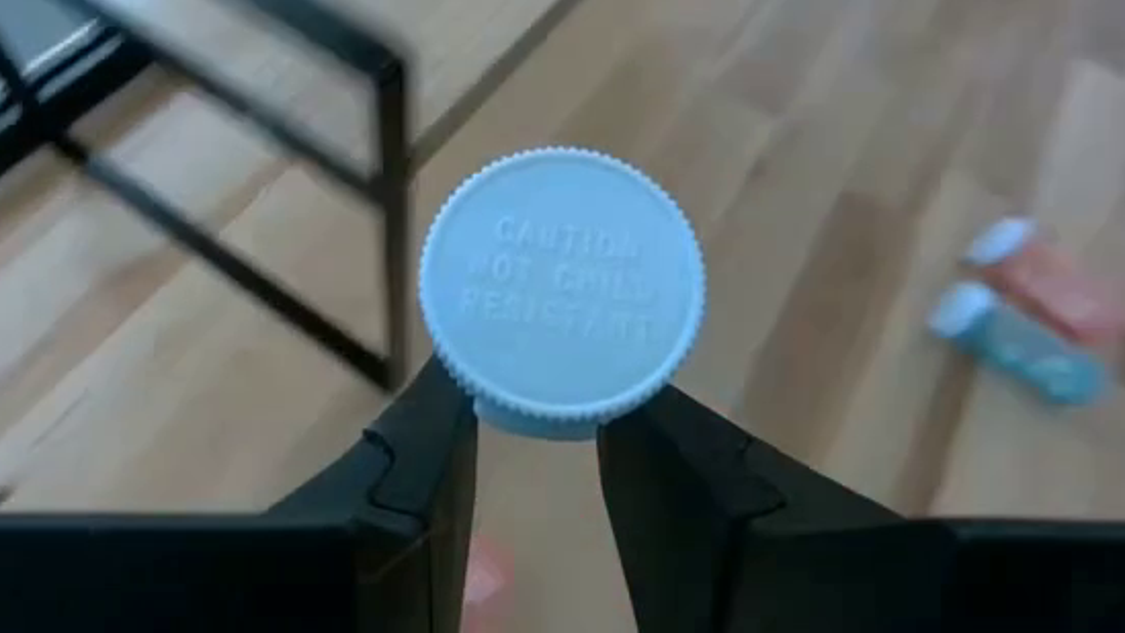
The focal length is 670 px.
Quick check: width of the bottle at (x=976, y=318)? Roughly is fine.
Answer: Around 25 millimeters across.
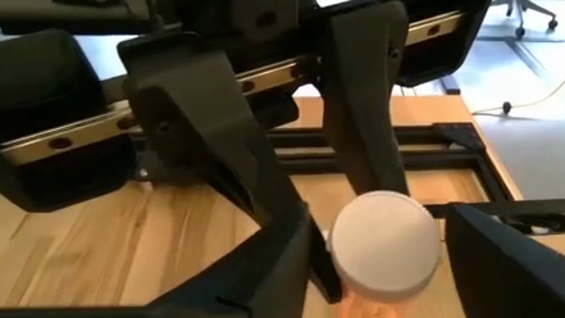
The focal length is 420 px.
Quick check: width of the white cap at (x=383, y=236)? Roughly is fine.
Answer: Around 26 millimeters across.
